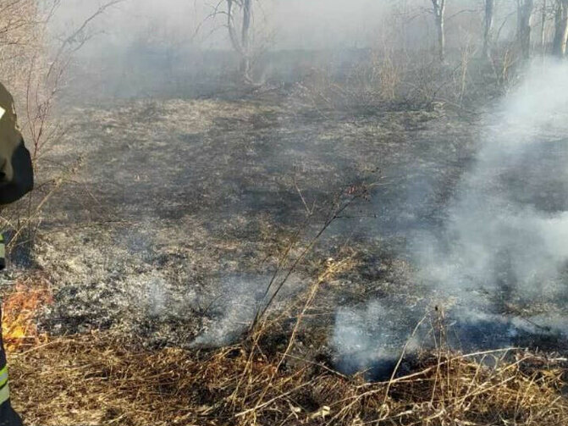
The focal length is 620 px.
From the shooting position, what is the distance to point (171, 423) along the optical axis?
3.01 m

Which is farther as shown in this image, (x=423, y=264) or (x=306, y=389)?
(x=423, y=264)

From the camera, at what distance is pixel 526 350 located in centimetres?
357

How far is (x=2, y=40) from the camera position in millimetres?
8277

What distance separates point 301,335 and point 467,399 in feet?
3.66

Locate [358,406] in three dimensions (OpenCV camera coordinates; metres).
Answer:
(0.35, 0.94, 3.11)

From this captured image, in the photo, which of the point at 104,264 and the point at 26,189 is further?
the point at 104,264

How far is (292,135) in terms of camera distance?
927 cm

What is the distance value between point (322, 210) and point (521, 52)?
31.5 feet

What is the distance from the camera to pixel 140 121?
10319 mm

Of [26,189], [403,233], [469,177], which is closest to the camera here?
[26,189]

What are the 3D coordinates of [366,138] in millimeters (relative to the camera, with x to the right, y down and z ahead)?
(1108, -1028, 8820)

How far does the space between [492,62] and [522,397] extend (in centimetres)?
1205

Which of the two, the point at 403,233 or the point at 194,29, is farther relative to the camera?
the point at 194,29

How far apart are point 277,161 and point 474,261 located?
135 inches

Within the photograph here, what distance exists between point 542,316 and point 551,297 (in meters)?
0.30

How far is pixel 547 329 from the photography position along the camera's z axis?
4.13 metres

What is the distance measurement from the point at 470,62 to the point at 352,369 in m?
13.0

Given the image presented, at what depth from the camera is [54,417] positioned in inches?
116

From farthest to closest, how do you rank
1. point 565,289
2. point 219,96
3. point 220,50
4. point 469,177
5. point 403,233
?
point 220,50
point 219,96
point 469,177
point 403,233
point 565,289

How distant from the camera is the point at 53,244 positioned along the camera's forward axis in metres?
5.16

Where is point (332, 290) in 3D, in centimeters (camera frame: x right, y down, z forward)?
(34, 56, 457)

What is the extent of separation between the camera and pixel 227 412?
3.09 m
